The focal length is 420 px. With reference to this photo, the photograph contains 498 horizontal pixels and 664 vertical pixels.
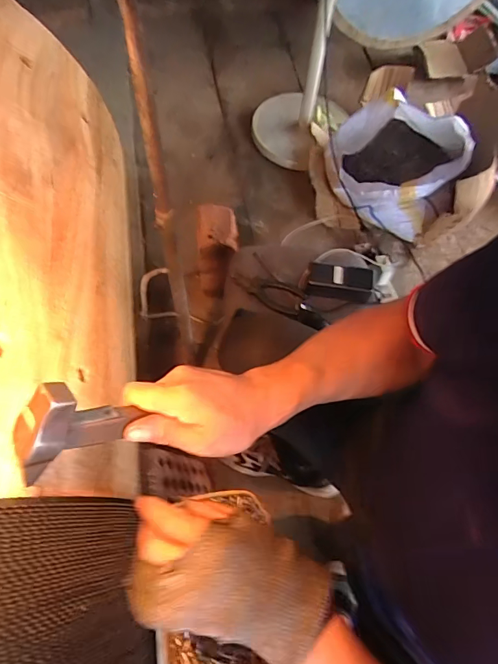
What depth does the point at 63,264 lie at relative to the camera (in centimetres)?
44.3

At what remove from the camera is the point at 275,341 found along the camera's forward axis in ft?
1.993

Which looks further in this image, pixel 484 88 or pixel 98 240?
pixel 484 88

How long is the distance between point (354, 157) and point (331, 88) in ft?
1.304

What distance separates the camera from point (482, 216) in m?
1.213

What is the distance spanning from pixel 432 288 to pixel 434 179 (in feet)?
2.356

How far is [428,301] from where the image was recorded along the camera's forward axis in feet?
1.350

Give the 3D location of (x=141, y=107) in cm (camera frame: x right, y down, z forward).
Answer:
(-9.4, -19.6, 36.5)

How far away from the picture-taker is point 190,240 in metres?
1.372

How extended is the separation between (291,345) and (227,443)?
0.900 feet

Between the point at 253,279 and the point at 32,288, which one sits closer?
the point at 32,288

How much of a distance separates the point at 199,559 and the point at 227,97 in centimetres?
139.6

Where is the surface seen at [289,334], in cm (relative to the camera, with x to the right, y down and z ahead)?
(5.9, 0.4, 60.5)

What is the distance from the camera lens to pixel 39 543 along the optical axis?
1.019 feet

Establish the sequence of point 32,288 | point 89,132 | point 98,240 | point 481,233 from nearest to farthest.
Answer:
point 32,288 → point 98,240 → point 89,132 → point 481,233

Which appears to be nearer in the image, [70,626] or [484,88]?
[70,626]

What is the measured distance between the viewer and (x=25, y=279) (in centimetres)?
38.7

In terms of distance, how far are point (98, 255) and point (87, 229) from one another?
0.107ft

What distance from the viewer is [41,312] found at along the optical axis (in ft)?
1.286

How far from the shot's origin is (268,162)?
1282 millimetres

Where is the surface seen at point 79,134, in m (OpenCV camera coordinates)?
(-0.226, -0.264, 0.559)

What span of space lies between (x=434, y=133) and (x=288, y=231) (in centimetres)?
49.1

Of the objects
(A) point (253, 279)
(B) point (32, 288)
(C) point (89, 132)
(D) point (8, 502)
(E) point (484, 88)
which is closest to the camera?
(D) point (8, 502)
